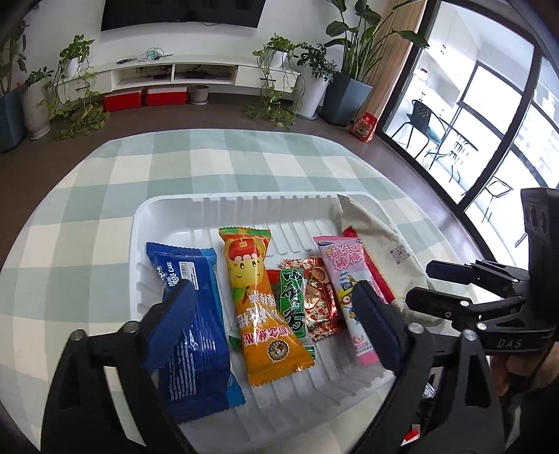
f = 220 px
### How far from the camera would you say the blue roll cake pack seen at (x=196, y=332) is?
12.3 cm

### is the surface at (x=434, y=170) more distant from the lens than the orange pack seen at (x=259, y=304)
yes

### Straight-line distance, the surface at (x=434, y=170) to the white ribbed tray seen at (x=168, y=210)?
299.1 cm

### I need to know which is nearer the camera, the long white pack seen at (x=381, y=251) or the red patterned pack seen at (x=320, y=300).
the red patterned pack

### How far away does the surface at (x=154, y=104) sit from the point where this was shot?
153.9 cm

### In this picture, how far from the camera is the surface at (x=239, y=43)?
153.5 cm

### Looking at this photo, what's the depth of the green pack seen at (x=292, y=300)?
16.4 cm

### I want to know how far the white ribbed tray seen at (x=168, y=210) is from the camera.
19.0 cm

